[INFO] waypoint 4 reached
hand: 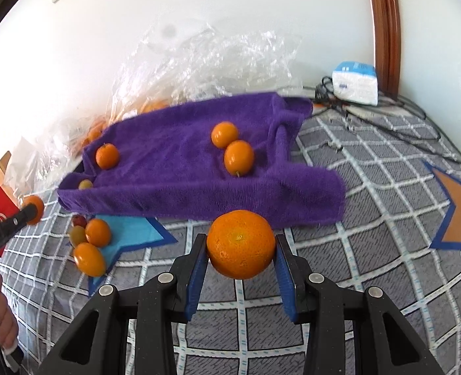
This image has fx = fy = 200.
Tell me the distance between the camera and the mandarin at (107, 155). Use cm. 27.5 cm
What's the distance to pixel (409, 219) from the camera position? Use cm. 12.3 cm
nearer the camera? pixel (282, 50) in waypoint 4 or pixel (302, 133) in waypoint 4 pixel (302, 133) in waypoint 4
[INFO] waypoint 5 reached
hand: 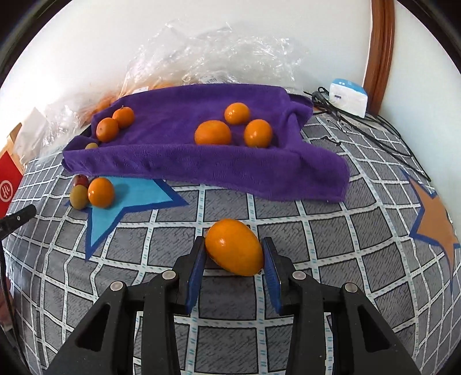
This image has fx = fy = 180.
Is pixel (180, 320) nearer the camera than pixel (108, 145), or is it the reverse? pixel (180, 320)
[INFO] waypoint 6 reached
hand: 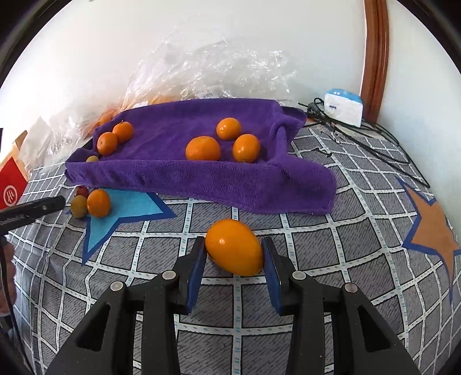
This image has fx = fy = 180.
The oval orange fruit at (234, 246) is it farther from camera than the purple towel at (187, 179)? no
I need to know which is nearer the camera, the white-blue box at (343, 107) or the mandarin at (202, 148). the mandarin
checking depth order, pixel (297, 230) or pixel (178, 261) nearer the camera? pixel (178, 261)
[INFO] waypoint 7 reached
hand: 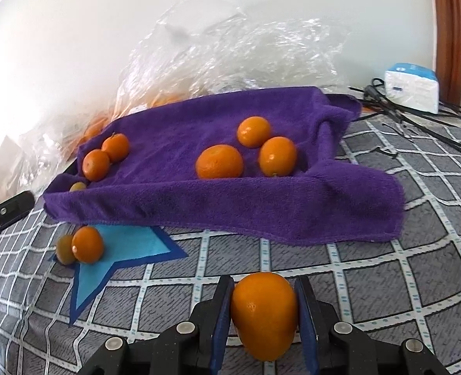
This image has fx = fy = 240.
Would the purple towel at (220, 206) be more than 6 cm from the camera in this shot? yes
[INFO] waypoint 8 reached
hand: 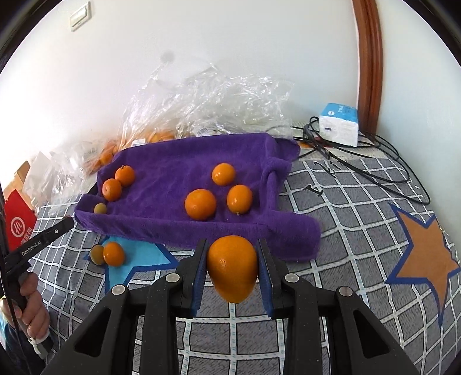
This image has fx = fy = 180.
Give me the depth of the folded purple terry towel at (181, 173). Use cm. 30.5 cm
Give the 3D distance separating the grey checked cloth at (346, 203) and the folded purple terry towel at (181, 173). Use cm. 26.2 cm
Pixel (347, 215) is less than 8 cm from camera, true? no
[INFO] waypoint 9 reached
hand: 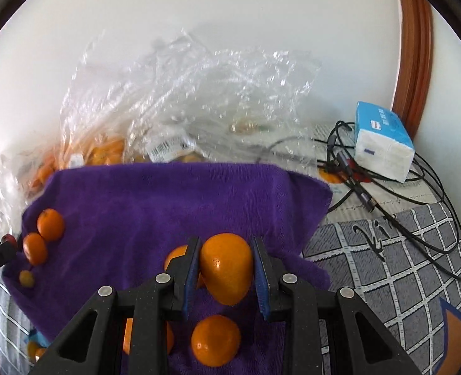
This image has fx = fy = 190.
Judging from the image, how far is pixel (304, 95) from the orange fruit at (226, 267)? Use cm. 23.2 cm
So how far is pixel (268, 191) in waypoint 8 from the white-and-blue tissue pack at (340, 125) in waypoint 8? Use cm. 24.3 cm
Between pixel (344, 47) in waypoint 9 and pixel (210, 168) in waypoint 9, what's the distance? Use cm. 31.4 cm
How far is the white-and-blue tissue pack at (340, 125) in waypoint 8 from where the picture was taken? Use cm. 30.6 cm
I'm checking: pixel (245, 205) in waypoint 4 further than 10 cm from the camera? yes
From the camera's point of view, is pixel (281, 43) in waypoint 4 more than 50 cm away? no
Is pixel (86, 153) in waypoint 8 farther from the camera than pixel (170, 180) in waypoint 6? yes
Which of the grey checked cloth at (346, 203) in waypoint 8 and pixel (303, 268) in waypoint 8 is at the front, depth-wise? pixel (303, 268) in waypoint 8
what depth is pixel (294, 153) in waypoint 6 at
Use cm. 21.8 cm
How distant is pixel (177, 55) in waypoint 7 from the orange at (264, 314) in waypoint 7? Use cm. 44.7 cm
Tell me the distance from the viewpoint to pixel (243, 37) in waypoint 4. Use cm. 30.4 cm
